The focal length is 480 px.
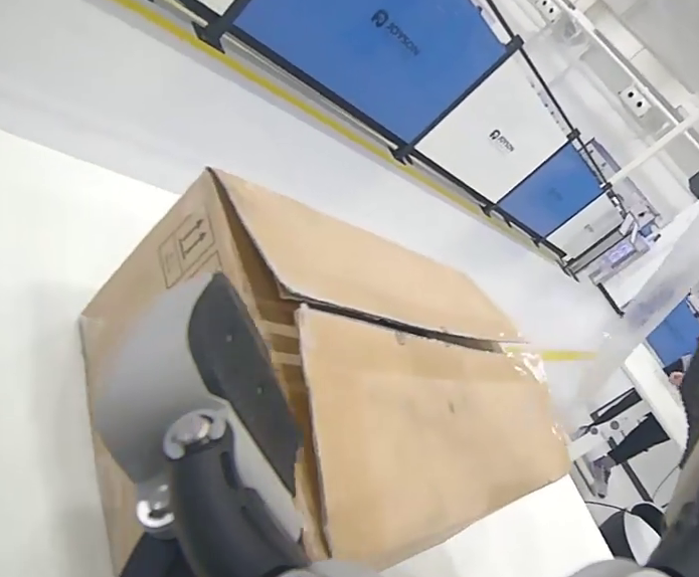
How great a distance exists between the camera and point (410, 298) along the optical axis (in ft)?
1.250

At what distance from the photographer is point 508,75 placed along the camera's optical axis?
2984 millimetres

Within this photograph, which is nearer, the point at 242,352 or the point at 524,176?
the point at 242,352

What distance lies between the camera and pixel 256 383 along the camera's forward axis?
0.109 meters

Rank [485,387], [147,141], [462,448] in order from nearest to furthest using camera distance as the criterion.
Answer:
[462,448]
[485,387]
[147,141]

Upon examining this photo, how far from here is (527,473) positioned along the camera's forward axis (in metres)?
0.347

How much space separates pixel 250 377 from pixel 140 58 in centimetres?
204.8

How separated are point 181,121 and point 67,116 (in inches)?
16.13

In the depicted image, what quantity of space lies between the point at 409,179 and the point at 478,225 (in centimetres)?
85.3

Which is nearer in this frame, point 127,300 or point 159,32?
point 127,300

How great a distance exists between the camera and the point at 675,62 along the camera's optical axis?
17.887ft

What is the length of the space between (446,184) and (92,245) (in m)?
3.487

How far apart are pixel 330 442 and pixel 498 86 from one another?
3294mm

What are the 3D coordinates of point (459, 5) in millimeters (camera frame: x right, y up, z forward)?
(567, 1533, 2498)

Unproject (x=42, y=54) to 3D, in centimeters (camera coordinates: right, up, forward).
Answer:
(-84.1, 64.8, 152.3)

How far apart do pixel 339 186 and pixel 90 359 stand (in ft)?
6.888

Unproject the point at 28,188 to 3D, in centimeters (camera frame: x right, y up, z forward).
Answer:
(-24.7, 7.8, 43.6)

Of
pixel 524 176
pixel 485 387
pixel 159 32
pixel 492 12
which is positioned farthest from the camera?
pixel 524 176

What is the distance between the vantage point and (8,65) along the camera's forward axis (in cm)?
140.6

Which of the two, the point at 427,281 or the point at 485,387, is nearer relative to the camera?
the point at 485,387

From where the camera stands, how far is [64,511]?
0.314 metres

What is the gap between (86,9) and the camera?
179.4 centimetres

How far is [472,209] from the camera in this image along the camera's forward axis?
389.0cm
